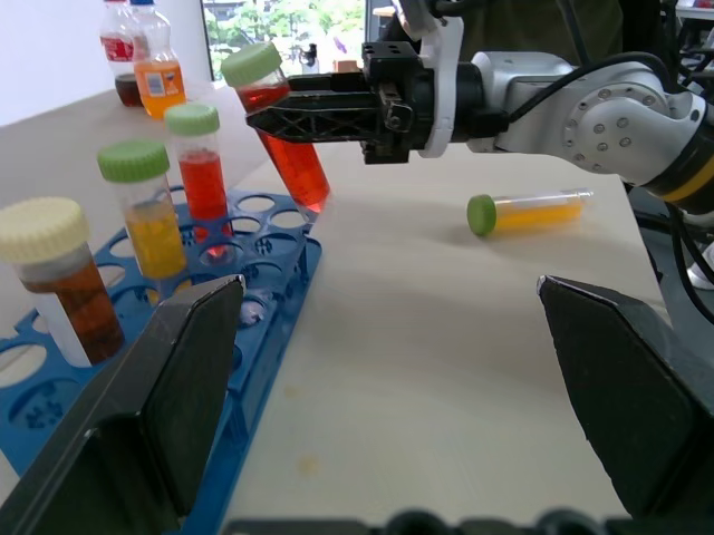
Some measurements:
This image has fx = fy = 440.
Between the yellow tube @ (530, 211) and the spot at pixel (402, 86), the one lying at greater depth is the yellow tube @ (530, 211).
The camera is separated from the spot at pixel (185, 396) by 0.069 m.
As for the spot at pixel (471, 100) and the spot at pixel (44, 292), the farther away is the spot at pixel (471, 100).
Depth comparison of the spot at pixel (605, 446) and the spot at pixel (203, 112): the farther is the spot at pixel (203, 112).
